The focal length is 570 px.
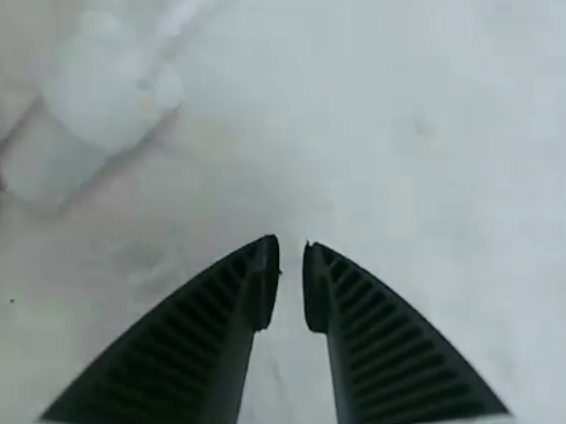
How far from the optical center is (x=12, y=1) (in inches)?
5.28

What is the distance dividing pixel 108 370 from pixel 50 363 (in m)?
0.08

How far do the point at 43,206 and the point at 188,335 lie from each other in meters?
0.07

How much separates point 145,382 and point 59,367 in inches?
3.42

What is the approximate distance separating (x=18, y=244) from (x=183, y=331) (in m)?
0.07

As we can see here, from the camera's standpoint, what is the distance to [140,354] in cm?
9.9

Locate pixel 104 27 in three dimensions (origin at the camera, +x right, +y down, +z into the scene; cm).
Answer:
(-4.0, -4.2, 13.2)

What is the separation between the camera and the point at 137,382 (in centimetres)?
9.3

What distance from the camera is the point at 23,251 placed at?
157 millimetres

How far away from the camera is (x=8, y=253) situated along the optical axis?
0.517 feet

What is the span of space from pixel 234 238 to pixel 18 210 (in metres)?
0.06

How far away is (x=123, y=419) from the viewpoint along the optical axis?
0.279ft

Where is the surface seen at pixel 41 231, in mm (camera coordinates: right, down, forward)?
(-63, 5, 154)

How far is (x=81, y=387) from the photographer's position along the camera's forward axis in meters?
0.09

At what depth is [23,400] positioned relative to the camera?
17.3cm

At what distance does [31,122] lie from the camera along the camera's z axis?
13.9cm

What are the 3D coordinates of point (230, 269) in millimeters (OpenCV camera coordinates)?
(-11, 12, 123)
